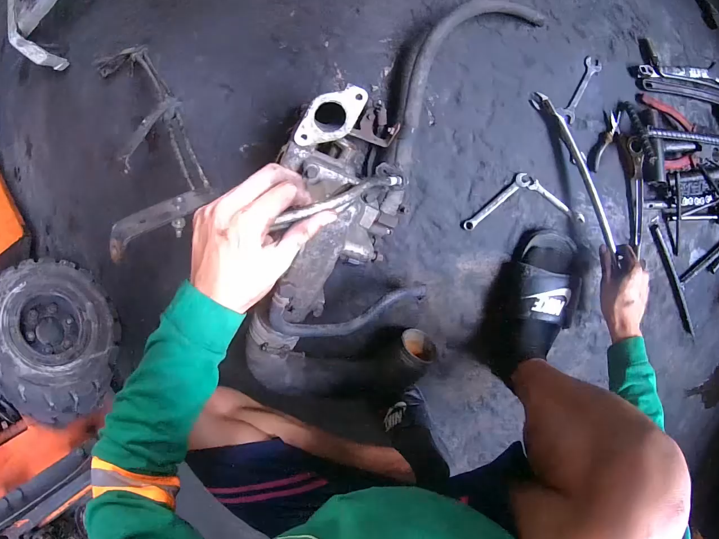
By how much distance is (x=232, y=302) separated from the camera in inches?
10.85

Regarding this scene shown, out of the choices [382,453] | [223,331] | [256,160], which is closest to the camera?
[223,331]

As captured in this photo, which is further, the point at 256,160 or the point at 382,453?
the point at 256,160

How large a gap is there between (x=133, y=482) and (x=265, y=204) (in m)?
0.28

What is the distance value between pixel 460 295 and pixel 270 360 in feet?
1.11

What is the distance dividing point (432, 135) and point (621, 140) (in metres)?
0.33

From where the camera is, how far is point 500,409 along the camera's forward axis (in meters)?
0.66

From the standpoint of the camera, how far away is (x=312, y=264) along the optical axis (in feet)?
1.36

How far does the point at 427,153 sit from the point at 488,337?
35.2 centimetres

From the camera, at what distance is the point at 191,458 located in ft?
1.34

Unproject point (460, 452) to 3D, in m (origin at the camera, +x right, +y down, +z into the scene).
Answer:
(0.247, 0.440, 0.735)

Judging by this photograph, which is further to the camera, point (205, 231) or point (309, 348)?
point (309, 348)

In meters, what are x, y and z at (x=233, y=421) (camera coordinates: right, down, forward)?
(-0.183, 0.220, 0.448)

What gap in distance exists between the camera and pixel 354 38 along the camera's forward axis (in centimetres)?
48.3

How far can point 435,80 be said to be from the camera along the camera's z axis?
1.599 ft

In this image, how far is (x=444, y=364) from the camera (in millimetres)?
652

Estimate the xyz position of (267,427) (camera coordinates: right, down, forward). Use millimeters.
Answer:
(-139, 236, 473)

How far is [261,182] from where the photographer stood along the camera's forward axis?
0.27 metres

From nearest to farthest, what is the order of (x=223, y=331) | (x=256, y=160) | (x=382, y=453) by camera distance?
(x=223, y=331), (x=382, y=453), (x=256, y=160)

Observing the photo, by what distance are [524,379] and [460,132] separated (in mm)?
391

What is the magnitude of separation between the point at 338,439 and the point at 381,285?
0.28 metres

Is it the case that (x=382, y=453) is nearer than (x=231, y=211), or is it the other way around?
(x=231, y=211)

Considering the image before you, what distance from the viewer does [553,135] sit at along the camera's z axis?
1.527 ft
